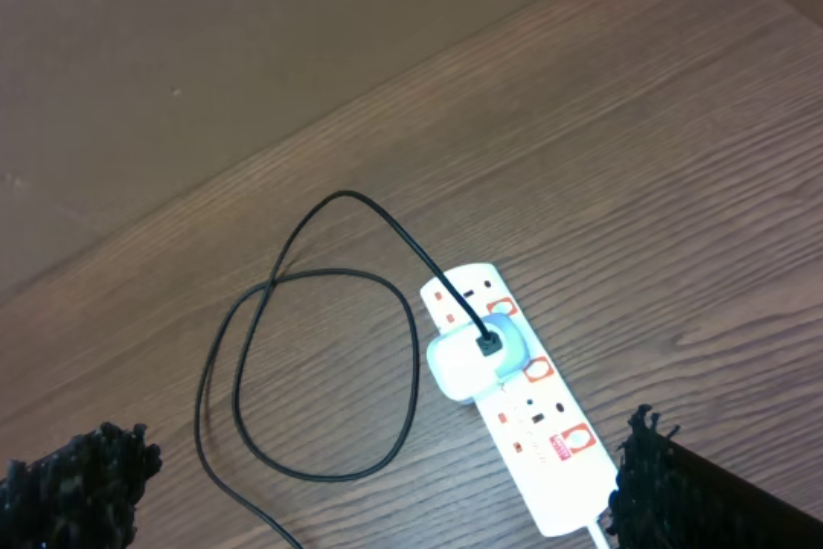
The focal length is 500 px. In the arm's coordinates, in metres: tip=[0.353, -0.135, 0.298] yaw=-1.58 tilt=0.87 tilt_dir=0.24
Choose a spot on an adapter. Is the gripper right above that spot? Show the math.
Adapter: pixel (474, 354)
Where the gripper would land: (503, 477)
Gap right in the picture ≈ -0.009 m
Gap up in the picture ≈ 0.080 m
Picture right, in the arm's axes = (cos(yaw), sin(yaw)) = (cos(-1.58), sin(-1.58)) = (-0.009, -1.000)
Picture up, in the arm's axes = (-sin(yaw), cos(yaw)) = (1.000, -0.009)
Move = gap right × picture right + gap up × picture up = -0.009 × (-0.009, -1.000) + 0.080 × (1.000, -0.009) = (0.080, 0.008) m
Target = tip + move = (0.353, -0.135) + (0.080, 0.008) = (0.433, -0.127) m
Distance to move = √(0.080² + 0.008²) = 0.080 m
Lined up (within 0.02 m)? 0.080 ≥ 0.02, so no
